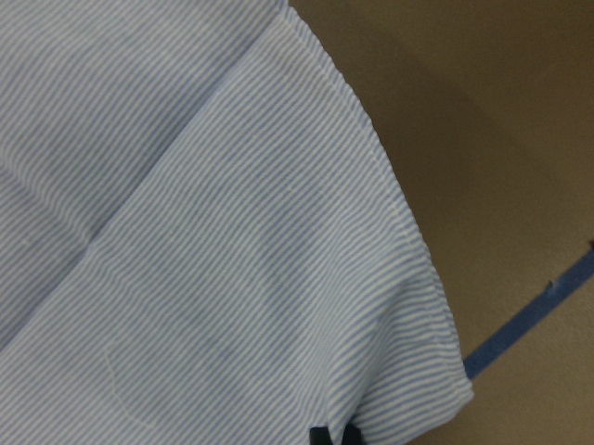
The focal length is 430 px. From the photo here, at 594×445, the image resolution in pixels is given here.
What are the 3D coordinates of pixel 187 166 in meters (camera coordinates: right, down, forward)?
(-0.049, -0.024, 0.187)

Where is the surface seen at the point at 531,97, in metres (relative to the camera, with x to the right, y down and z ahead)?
(0.103, -0.055, 0.190)

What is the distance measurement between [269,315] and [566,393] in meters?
0.144

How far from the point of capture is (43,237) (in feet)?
0.643

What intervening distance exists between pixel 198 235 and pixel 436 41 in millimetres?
135

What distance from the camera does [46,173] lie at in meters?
0.191

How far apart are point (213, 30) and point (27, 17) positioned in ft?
0.278

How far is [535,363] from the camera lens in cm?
19.9

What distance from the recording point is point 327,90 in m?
0.179

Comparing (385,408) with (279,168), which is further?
(279,168)

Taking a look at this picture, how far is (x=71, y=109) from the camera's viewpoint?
18.7 cm

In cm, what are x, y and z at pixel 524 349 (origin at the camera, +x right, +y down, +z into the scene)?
(10.5, 6.0, 19.8)

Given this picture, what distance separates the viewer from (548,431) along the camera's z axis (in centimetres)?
20.0

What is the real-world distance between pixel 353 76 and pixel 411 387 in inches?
5.08

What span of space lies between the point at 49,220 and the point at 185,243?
6.4cm

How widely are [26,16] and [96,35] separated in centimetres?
3.4

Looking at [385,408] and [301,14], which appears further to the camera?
[301,14]

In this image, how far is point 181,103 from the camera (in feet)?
0.614

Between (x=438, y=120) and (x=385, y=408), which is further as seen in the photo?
(x=438, y=120)

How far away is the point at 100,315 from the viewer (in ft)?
0.642

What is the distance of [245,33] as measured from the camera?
0.602ft
